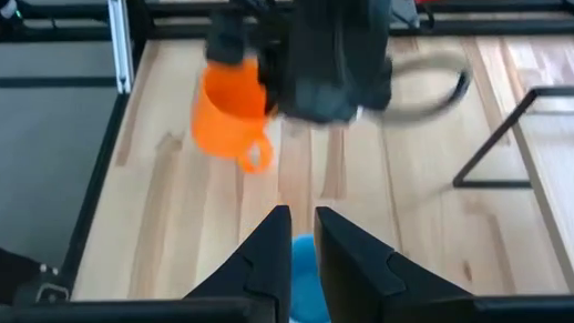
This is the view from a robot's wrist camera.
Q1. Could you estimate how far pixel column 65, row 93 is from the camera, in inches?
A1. 60.2

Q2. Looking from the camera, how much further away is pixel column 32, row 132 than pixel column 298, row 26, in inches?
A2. 47.3

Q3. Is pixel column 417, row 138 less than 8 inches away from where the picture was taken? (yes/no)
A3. no

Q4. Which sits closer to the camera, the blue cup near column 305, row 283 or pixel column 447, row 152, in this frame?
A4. blue cup near column 305, row 283

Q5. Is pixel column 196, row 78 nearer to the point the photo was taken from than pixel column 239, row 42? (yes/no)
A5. no

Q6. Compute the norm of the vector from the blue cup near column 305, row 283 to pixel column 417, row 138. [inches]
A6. 9.7

